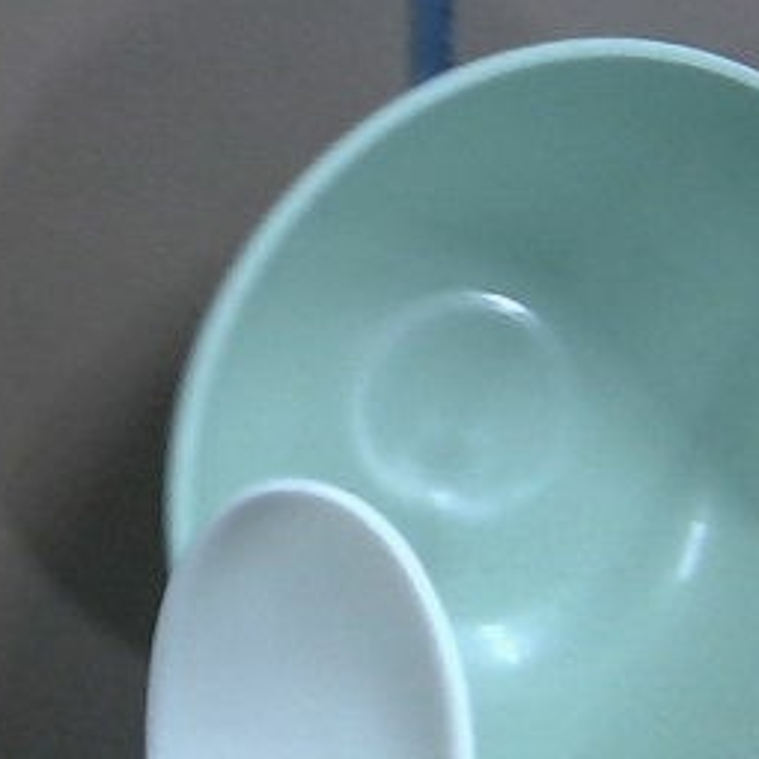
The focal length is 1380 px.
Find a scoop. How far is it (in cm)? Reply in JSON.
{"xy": [305, 730], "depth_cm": 14.6}
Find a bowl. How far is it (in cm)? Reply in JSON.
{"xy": [602, 314], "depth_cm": 26.6}
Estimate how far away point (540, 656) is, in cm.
26.6
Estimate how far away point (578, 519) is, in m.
0.27
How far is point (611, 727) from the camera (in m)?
0.25
